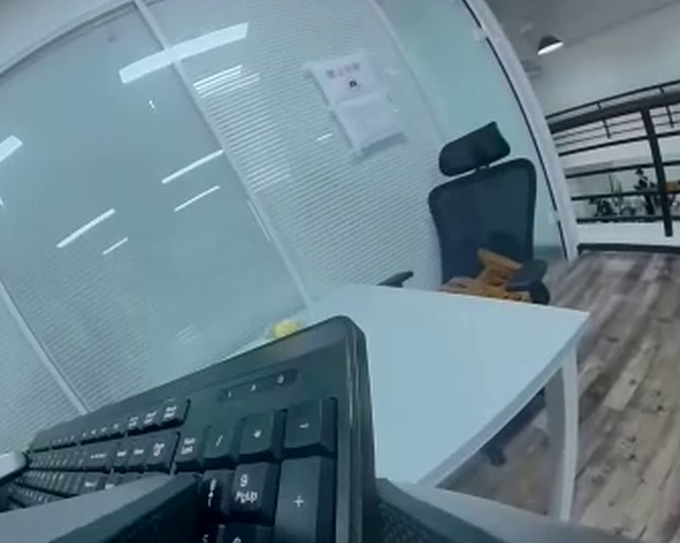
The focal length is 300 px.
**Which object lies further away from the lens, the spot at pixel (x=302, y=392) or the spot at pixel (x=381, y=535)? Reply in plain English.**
The spot at pixel (x=302, y=392) is further away.

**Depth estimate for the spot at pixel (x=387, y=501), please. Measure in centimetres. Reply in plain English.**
Somewhere near 7.0 cm.

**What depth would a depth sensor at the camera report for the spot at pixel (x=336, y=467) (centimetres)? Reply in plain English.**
7.9 cm.

